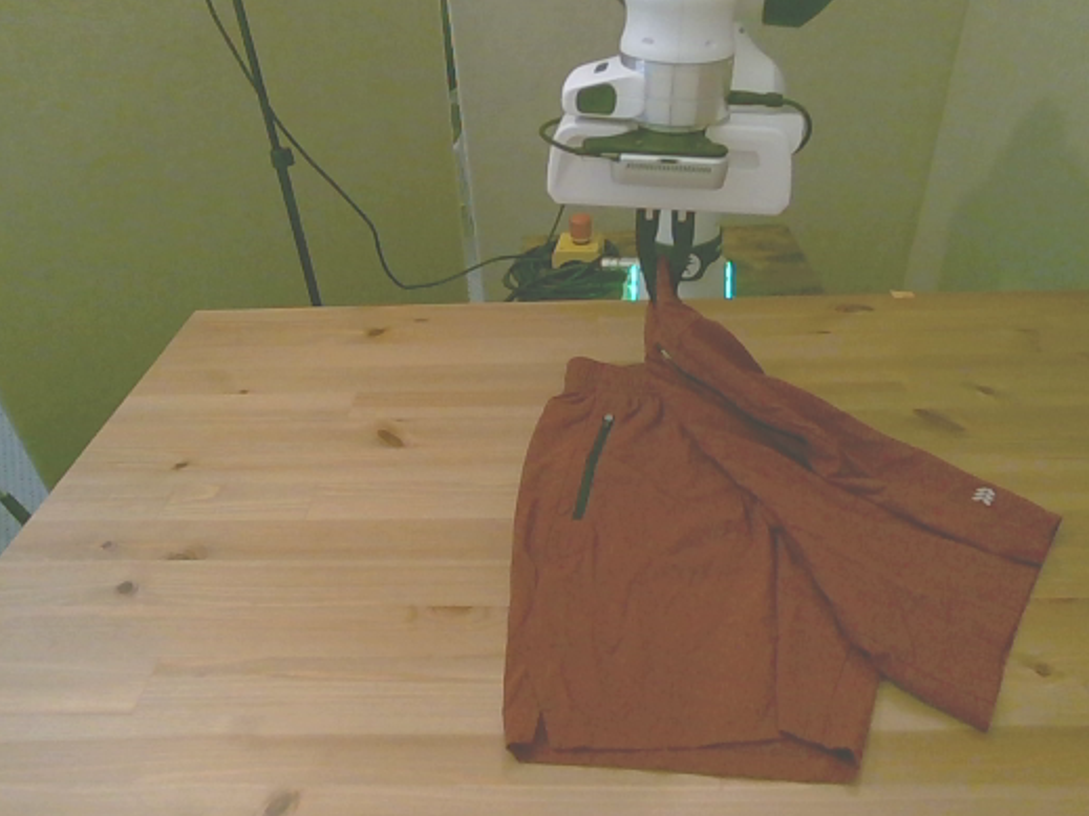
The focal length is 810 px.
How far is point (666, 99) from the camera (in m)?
0.601
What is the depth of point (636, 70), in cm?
60.1
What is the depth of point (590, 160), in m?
0.663
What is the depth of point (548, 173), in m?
0.671
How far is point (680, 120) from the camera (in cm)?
60.9
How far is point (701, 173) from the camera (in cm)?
65.6
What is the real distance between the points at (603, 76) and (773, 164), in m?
0.151
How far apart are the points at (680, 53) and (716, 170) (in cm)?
10.5
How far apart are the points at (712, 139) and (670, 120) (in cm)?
4.8
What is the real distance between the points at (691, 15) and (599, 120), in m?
0.105
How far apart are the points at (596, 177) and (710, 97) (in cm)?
11.3
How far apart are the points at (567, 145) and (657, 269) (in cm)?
13.8
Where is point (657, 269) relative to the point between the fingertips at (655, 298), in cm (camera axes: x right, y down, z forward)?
-0.2, -2.4, -2.9
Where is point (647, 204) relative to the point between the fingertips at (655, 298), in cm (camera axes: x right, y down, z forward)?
-1.5, -7.3, -6.9
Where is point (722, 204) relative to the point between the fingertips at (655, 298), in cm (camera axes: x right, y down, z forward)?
4.6, -7.1, -8.0
